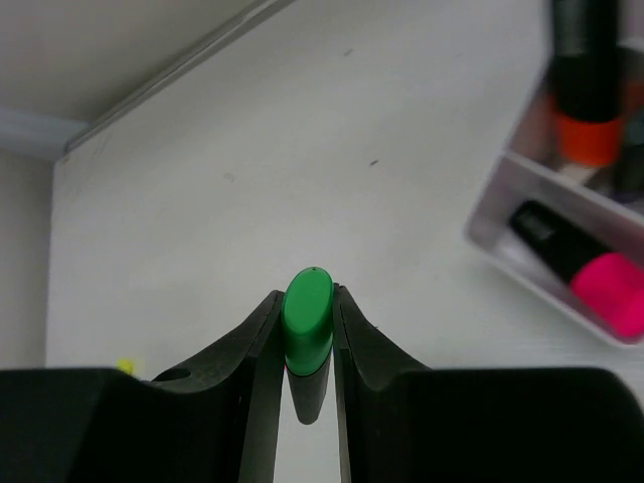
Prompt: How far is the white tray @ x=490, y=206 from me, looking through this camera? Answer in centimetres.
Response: 21.3 centimetres

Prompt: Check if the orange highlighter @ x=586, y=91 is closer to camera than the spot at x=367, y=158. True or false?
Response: true

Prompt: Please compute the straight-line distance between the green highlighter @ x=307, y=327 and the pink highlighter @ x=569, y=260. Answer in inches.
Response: 6.0 inches

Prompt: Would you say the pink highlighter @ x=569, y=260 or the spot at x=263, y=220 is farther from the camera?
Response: the spot at x=263, y=220

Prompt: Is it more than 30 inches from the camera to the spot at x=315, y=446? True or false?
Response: false

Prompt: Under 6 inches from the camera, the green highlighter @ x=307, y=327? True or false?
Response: true

